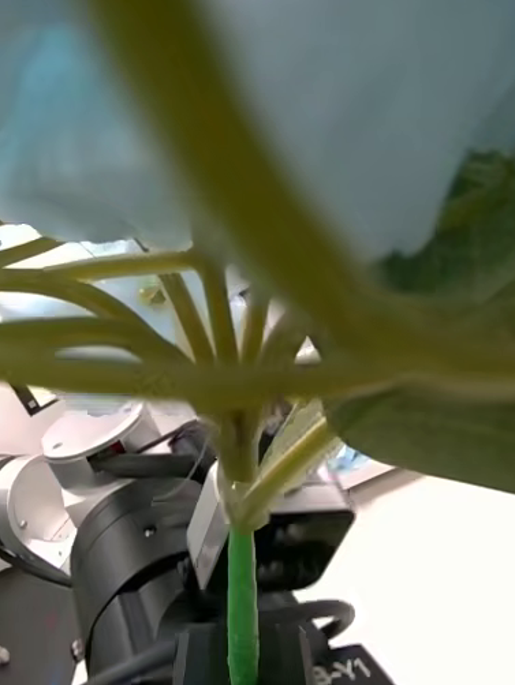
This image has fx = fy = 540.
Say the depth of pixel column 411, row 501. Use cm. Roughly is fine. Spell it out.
Fifty-nine centimetres.
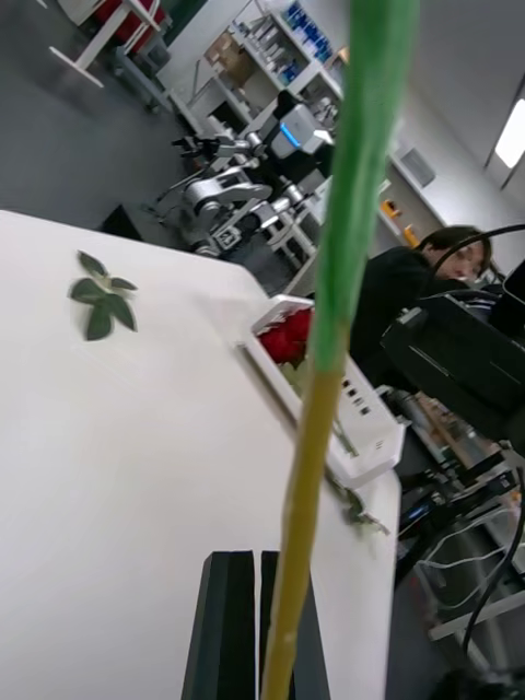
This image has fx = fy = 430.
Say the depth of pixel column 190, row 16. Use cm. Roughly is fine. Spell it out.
Six hundred four centimetres.
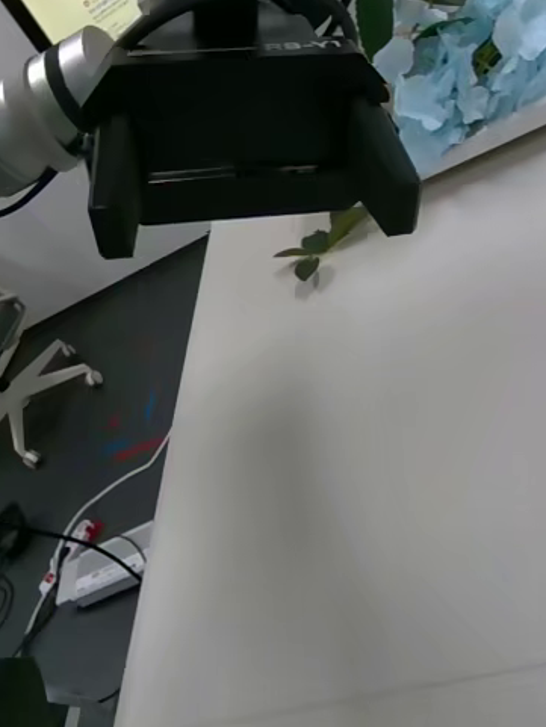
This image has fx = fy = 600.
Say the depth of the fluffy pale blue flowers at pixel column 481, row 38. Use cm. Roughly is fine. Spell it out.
Fifty-six centimetres.
